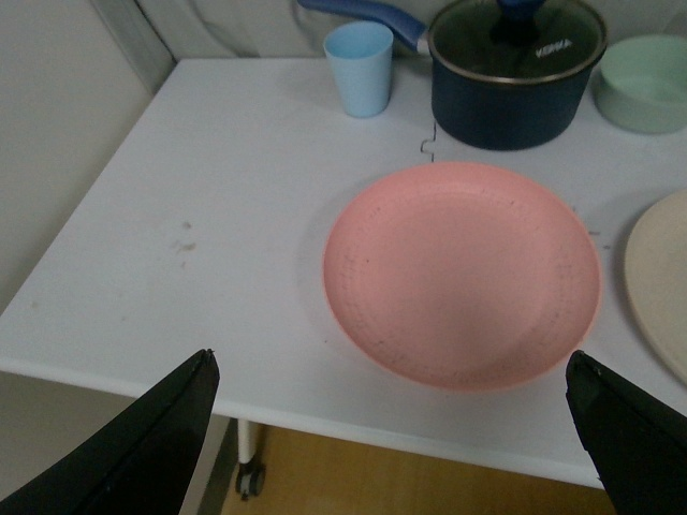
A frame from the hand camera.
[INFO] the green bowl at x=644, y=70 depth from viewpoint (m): 0.48
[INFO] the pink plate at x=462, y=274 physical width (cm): 23
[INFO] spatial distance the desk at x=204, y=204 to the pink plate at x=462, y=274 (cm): 29
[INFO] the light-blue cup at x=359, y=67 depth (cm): 46
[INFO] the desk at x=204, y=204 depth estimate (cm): 48
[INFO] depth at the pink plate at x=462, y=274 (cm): 39
